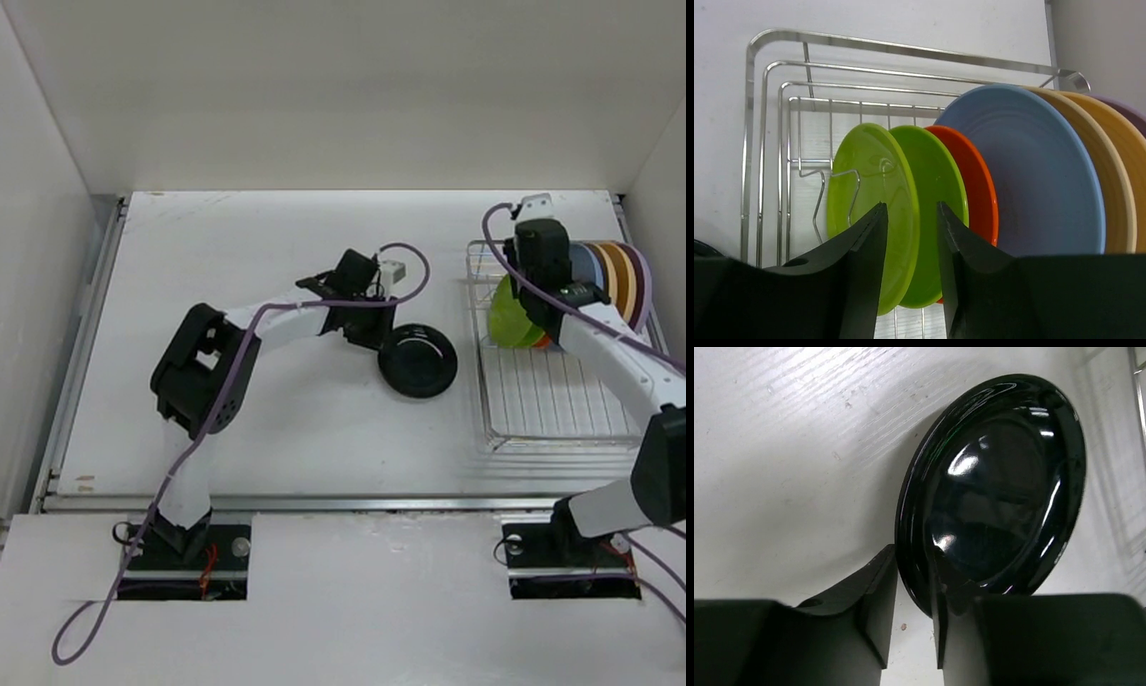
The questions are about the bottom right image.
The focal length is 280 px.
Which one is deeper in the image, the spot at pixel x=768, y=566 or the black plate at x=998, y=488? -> black plate at x=998, y=488
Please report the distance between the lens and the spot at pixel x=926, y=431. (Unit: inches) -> 6.0
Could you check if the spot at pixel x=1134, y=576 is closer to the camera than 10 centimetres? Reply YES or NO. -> NO
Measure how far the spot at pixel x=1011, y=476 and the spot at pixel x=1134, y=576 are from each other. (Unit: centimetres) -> 20.8
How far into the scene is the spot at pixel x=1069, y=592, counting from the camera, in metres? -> 0.246
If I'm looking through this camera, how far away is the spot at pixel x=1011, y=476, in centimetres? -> 17.7
